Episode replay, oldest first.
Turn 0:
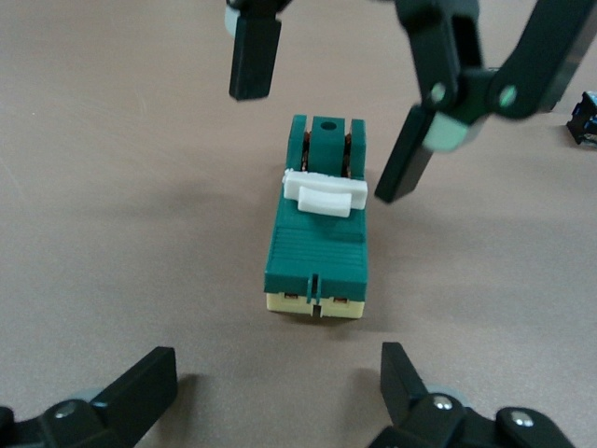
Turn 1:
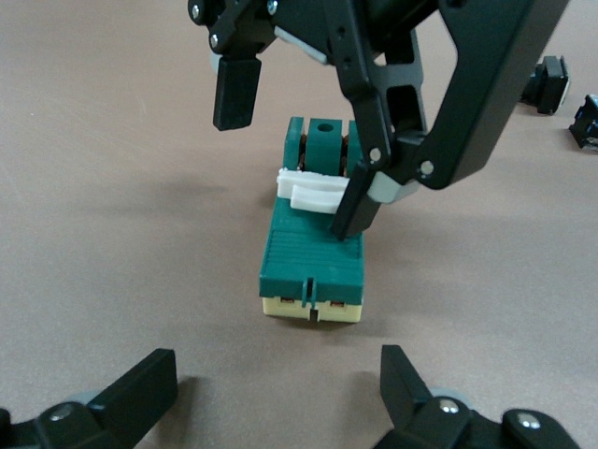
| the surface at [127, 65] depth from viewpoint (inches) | 14 |
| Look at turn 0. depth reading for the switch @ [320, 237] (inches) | 6 |
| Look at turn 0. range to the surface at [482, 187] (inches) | 9 |
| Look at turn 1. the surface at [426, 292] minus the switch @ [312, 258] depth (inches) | 1 |
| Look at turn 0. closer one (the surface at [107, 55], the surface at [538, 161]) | surface at [538, 161] |
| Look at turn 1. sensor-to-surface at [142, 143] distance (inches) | 10 |
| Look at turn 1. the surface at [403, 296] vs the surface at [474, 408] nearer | surface at [474, 408] |
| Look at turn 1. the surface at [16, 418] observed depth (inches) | 5 |
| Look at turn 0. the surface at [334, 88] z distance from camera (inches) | 13 |
